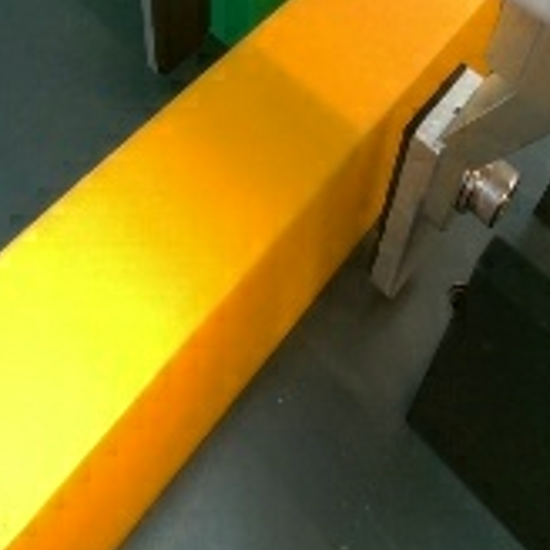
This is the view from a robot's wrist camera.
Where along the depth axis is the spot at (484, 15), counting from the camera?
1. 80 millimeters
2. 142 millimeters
2
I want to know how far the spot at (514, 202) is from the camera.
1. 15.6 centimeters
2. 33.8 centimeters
1
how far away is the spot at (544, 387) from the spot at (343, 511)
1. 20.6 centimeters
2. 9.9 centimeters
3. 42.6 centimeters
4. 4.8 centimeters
4
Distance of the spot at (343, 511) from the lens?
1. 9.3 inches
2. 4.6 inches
2
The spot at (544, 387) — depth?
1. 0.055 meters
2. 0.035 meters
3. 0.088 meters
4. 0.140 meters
3
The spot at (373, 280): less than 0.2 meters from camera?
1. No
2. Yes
2
